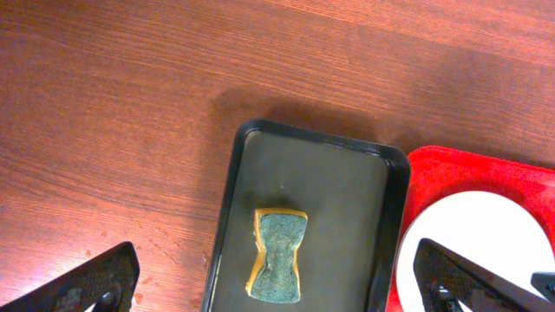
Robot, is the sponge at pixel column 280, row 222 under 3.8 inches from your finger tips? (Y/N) N
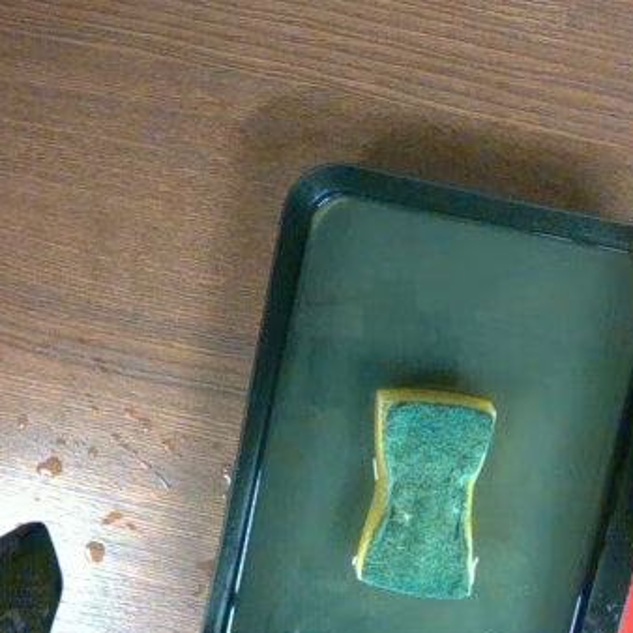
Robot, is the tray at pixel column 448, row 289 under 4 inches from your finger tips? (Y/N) N
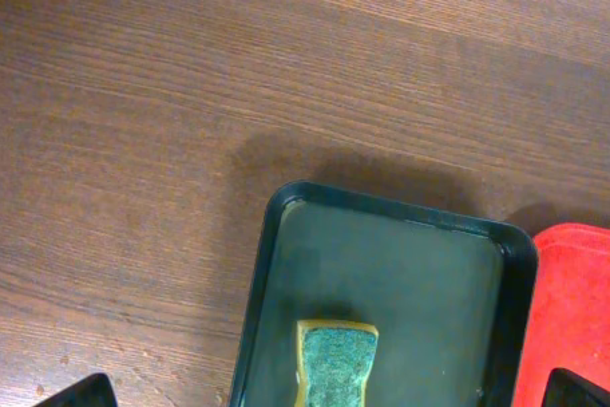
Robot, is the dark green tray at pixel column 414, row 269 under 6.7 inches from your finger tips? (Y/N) N
